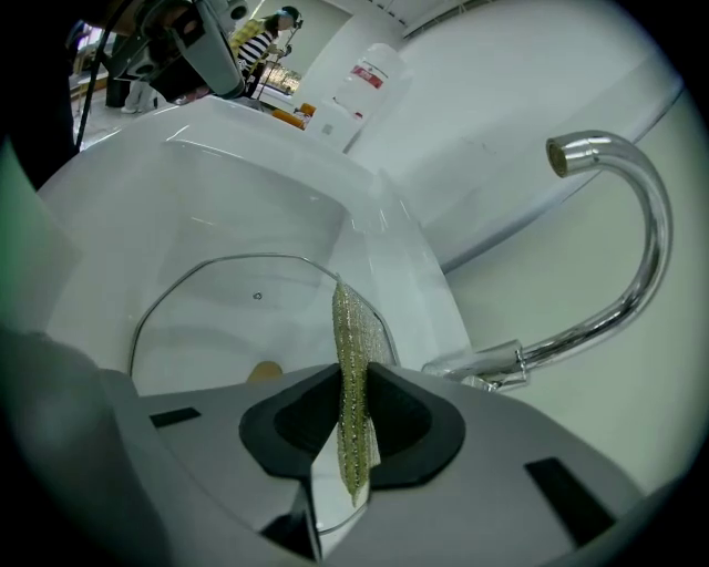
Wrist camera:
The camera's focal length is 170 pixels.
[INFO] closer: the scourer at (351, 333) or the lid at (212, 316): The scourer.
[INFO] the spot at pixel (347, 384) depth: 9.4 centimetres.
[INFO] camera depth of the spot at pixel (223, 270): 21.7 centimetres.
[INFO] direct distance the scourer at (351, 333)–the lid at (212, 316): 21.1 centimetres.
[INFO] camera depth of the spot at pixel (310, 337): 25.3 centimetres.
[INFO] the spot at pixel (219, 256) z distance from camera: 21.9 centimetres.
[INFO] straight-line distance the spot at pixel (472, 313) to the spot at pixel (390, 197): 32.4 centimetres.
